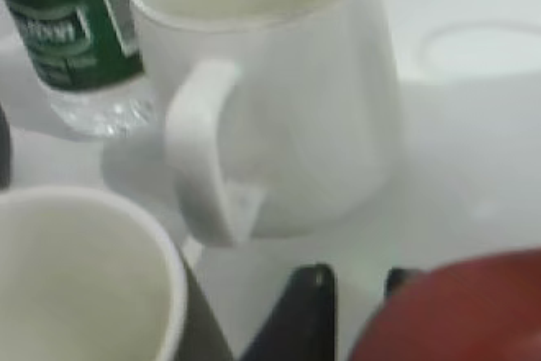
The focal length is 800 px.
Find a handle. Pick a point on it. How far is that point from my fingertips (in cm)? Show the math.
Where the fingertips would meet: pixel (357, 348), depth ≈ 12.0 cm
Handle: pixel (220, 210), depth ≈ 23.5 cm
Ahead = object depth − fingertip depth = 23.5 − 12.0 = 11.5 cm
Right of the fingertips ≈ -3.7 cm
Down from the fingertips ≈ -0.6 cm
Distance = √(ahead² + right² + down²) = √(11.5² + (-3.7)² + (-0.6)²) = 12.1 cm
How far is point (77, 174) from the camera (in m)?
0.324
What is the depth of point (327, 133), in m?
0.262
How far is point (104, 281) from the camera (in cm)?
19.5
